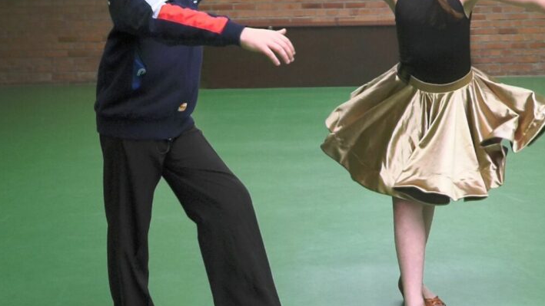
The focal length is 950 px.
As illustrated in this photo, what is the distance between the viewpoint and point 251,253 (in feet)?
9.24

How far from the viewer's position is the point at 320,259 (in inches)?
154

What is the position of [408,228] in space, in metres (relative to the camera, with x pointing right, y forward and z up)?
(0.43, 3.00, -0.24)

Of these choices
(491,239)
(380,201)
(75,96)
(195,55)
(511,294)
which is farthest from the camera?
(75,96)

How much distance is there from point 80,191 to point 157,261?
143 cm

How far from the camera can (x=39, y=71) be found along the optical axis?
402 inches

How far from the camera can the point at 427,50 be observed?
2.96m

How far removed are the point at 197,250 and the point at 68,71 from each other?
6.49 meters

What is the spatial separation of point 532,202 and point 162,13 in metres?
2.84

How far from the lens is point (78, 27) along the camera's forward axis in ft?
33.1

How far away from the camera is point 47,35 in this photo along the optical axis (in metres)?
10.1

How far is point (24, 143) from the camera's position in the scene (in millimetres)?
6782

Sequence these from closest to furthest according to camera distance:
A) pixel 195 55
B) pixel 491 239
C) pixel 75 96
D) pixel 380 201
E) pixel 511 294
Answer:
pixel 195 55 < pixel 511 294 < pixel 491 239 < pixel 380 201 < pixel 75 96

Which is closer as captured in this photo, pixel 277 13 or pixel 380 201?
pixel 380 201

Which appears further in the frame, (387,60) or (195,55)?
(387,60)

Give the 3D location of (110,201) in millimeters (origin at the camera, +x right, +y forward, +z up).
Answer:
(-466, 2769, -139)

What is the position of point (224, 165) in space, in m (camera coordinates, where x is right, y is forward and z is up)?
(-0.15, 2.89, -0.04)

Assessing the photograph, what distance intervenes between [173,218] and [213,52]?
5133 mm

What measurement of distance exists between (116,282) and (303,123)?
469 cm

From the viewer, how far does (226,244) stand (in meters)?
2.80

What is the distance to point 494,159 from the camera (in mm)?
2966

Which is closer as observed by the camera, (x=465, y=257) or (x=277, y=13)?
(x=465, y=257)

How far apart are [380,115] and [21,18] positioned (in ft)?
25.4
